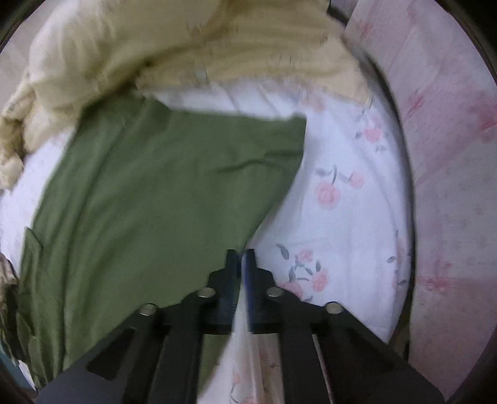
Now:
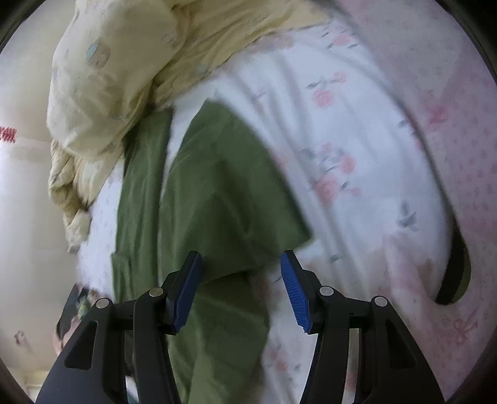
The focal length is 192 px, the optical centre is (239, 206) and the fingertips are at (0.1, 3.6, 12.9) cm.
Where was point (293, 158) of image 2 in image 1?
[265, 246]
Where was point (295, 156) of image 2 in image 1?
[268, 245]
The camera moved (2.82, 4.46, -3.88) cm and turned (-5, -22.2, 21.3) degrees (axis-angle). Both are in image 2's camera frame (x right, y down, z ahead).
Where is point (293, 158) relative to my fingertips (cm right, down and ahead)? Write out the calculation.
In image 1: (265, 246)
Lens distortion: small
With the camera's turn undone = (265, 246) rotated by (5, 22.2, -21.3) degrees = (359, 205)
Disparity in x = 359 - 293 = 66 px
Pixels from centre = 359 - 239 = 120 px
Depth = (focal length · move right - pixels from centre · move ahead) / disparity = (192 · 2.82 - 120 · (-3.88)) / 66 = (541.44 - (-465.6)) / 66 = 1007.04 / 66 = 15.3 cm
Right of the camera ≈ 4.5 cm
Down from the camera ≈ -4.0 cm
From the fingertips = (right, down, depth) - fingertips = (4.5, -4.0, 15.3) - (0.1, 3.6, 12.9) = (4.4, -7.6, 2.4) cm
Would closing now pinch that exact spot? no
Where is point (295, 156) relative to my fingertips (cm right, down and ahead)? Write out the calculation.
In image 1: (268, 245)
Lens distortion: small
With the camera's turn undone = (268, 245) rotated by (5, 22.2, -21.3) degrees = (362, 203)
Disparity in x = 362 - 295 = 67 px
Pixels from centre = 362 - 239 = 123 px
Depth = (focal length · move right - pixels from centre · move ahead) / disparity = (192 · 2.82 - 123 · (-3.88)) / 67 = (541.44 - (-477.24)) / 67 = 1018.68 / 67 = 15.2 cm
Right of the camera ≈ 4.7 cm
Down from the camera ≈ -4.2 cm
From the fingertips = (right, down, depth) - fingertips = (4.7, -4.2, 15.2) - (0.1, 3.6, 12.9) = (4.6, -7.8, 2.3) cm
Would closing now pinch that exact spot? no
